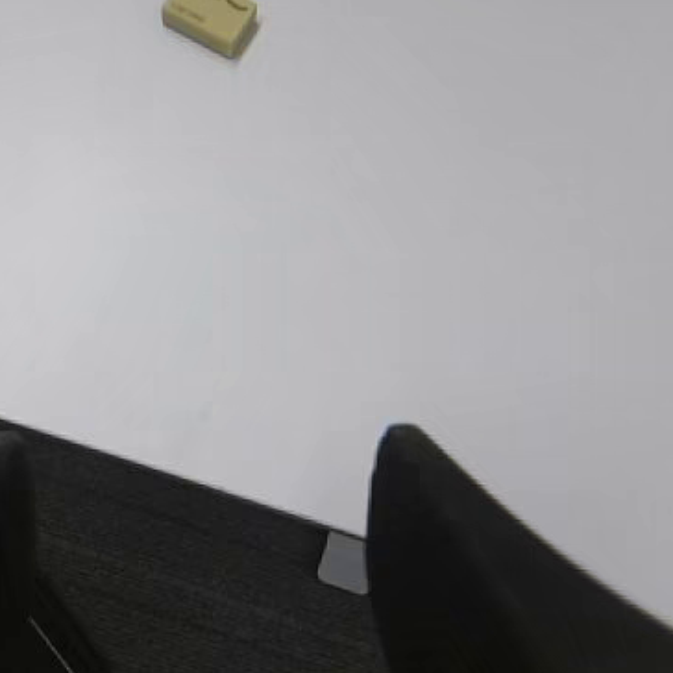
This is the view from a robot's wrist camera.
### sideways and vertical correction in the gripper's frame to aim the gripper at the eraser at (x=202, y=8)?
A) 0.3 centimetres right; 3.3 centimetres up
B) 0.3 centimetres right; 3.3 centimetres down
A

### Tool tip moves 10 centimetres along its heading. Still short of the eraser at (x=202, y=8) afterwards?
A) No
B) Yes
B

